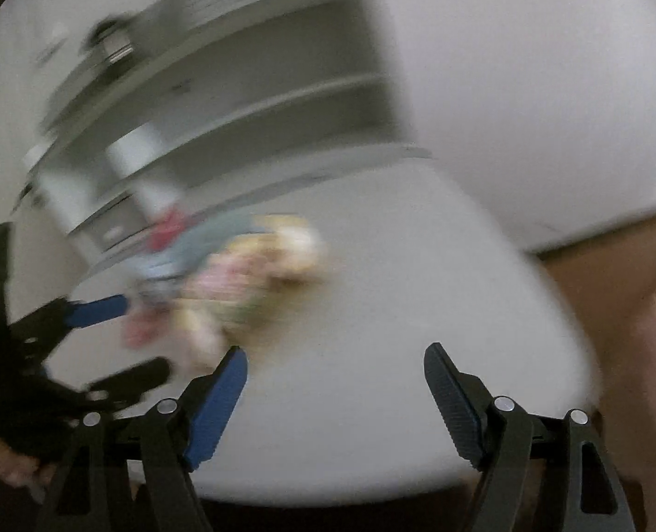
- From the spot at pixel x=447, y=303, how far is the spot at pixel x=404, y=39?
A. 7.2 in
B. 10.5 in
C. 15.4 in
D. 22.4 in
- D
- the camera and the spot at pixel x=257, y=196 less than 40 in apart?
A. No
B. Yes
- B
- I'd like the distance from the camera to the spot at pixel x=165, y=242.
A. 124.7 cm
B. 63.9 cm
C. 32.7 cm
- C
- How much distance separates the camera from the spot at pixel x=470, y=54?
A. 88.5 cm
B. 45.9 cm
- B
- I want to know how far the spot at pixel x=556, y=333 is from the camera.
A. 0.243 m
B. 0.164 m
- B
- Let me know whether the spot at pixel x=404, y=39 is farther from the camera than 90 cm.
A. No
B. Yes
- A
